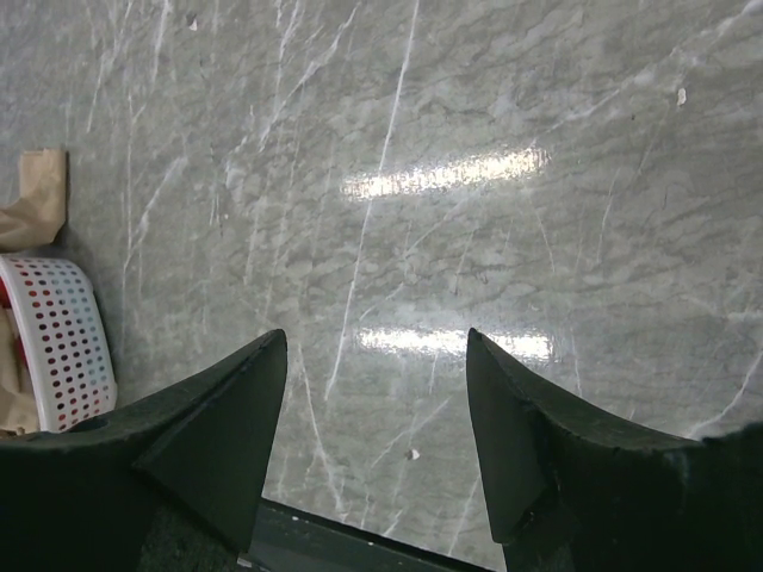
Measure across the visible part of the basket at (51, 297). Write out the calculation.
Actual size ≈ 8.0 cm
Opposite edges: (23, 346), (102, 325)
Size in pixels = sqrt((102 - 23)^2 + (346 - 325)^2) = 82 px
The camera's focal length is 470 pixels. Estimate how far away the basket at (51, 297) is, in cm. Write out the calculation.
Depth = focal length * actual size / size in pixels = 470 * 8.0 / 82 = 45.9 cm
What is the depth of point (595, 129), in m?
0.240
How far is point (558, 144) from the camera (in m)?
0.251
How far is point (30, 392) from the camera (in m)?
0.473
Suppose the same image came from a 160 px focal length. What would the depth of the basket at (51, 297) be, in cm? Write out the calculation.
Depth = focal length * actual size / size in pixels = 160 * 8.0 / 82 = 15.6 cm
